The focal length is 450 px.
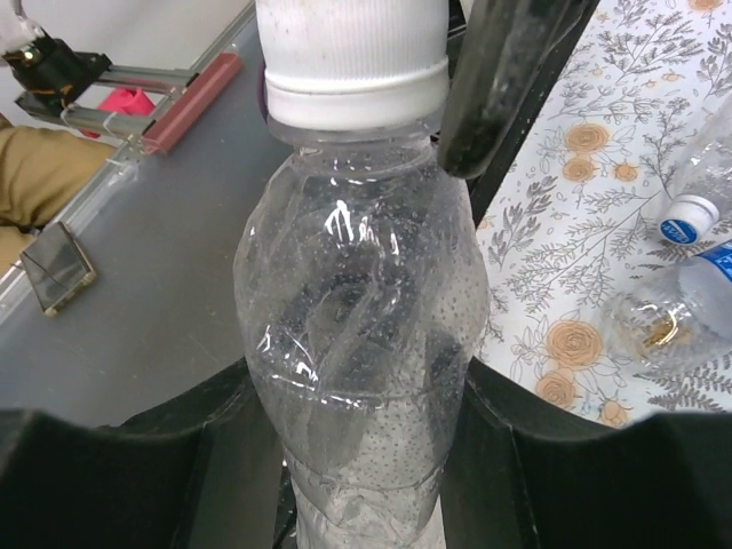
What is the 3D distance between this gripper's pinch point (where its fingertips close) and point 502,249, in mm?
285

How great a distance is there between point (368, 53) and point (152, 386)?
1.533ft

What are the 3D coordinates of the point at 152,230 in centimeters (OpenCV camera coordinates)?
(-27.9, -6.4, 58.3)

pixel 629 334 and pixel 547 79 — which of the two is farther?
pixel 547 79

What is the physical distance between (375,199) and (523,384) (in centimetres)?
30.5

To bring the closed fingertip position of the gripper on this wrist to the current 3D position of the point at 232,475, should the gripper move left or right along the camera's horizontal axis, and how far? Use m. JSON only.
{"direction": "left", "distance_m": 0.022}

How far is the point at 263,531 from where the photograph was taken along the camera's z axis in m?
0.100

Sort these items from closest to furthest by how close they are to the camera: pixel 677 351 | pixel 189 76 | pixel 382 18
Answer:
pixel 382 18 < pixel 677 351 < pixel 189 76

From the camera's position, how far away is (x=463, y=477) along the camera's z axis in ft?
0.297

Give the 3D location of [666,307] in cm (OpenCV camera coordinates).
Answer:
(21.8, 2.0, 32.4)

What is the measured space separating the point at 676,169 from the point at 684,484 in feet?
1.451

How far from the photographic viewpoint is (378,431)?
3.26 inches

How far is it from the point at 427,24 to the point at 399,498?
0.087 m

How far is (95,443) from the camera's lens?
4.1cm

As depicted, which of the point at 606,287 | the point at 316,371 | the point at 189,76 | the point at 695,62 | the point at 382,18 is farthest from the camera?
the point at 189,76

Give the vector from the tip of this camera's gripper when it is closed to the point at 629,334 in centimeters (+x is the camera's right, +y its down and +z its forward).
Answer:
(19.6, 2.1, 18.0)

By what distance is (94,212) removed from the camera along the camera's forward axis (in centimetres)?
65.0

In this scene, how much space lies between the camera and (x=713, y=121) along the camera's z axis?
1.239ft

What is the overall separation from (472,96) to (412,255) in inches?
1.02

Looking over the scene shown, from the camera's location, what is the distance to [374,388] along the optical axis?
7.9cm

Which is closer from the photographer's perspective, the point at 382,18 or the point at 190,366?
the point at 382,18

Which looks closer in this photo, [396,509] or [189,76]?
[396,509]

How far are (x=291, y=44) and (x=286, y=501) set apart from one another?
367 millimetres

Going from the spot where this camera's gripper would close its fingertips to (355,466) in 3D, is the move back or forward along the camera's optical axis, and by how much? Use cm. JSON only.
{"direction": "back", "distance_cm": 6.2}

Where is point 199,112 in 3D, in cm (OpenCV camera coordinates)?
(-25.7, -25.7, 68.9)

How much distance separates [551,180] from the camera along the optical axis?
1.388 feet

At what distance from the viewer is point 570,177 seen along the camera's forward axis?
41.8 centimetres
